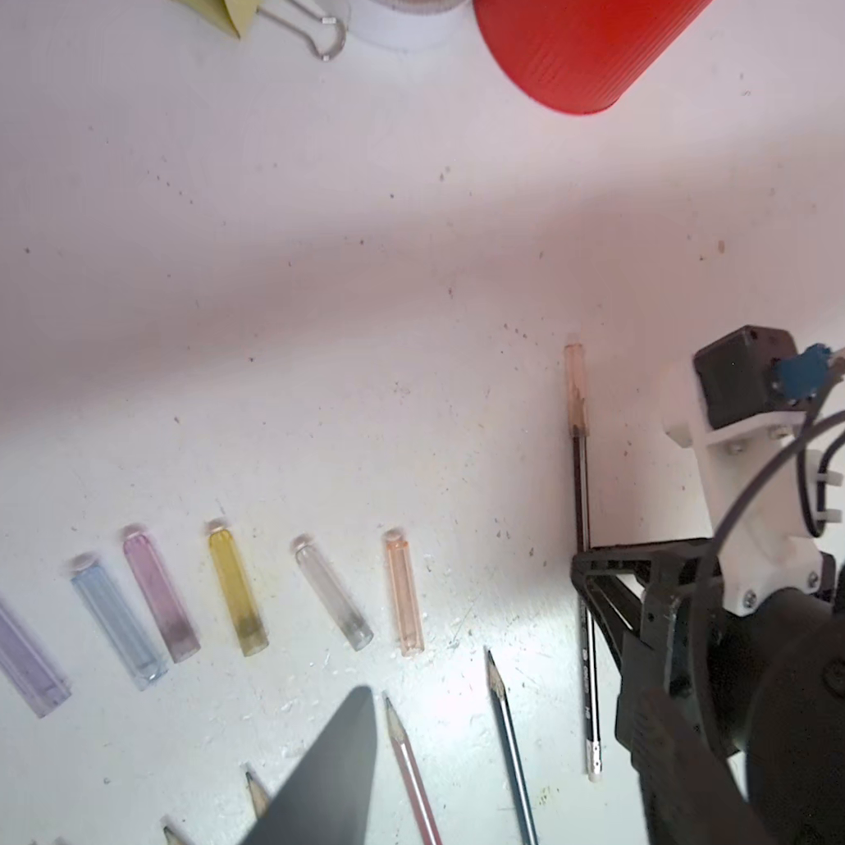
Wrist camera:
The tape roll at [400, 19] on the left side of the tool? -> Yes
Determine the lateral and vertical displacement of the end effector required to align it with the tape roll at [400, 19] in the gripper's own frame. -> Left by 0.048 metres, up by 0.124 metres
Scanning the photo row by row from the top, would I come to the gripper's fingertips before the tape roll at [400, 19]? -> No
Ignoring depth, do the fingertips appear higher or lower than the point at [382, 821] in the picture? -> Higher
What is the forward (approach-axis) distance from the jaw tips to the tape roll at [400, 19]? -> Approximately 0.239 metres
